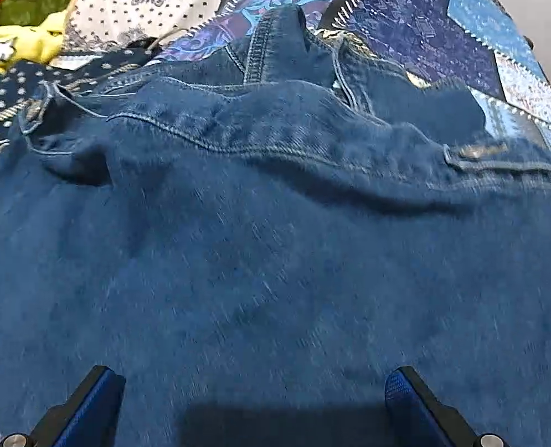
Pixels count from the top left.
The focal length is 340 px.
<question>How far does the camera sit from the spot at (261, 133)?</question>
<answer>14.8 cm.</answer>
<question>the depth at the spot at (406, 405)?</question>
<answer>8.9 cm.</answer>
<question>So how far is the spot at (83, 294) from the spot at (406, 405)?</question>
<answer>13.7 cm.</answer>
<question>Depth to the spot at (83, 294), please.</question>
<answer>13.2 cm.</answer>
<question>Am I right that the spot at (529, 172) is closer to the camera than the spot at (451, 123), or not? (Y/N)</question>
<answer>Y.</answer>
